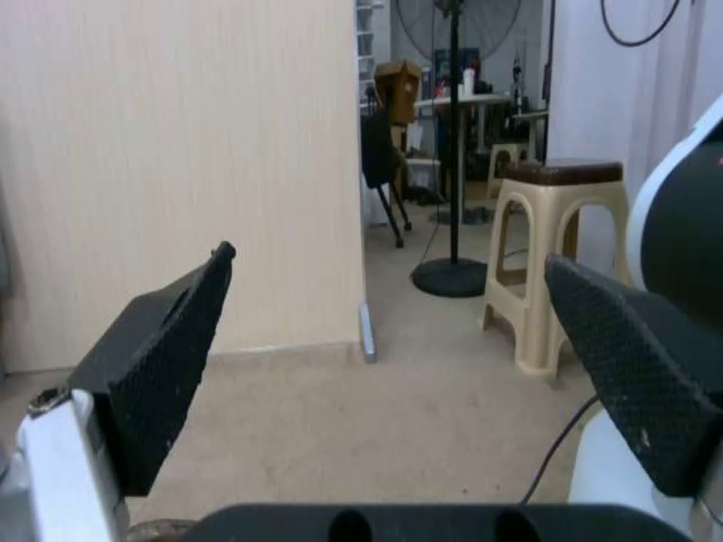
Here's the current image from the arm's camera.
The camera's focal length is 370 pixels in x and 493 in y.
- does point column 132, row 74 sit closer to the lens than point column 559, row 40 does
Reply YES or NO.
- YES
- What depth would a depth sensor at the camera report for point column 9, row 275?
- roughly 108.9 centimeters
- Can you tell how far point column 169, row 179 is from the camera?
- roughly 110.7 centimeters
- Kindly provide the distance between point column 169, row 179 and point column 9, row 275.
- roughly 52.3 centimeters
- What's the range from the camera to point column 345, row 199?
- roughly 116.9 centimeters
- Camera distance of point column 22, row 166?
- roughly 105.9 centimeters
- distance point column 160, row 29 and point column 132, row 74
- roughly 12.7 centimeters
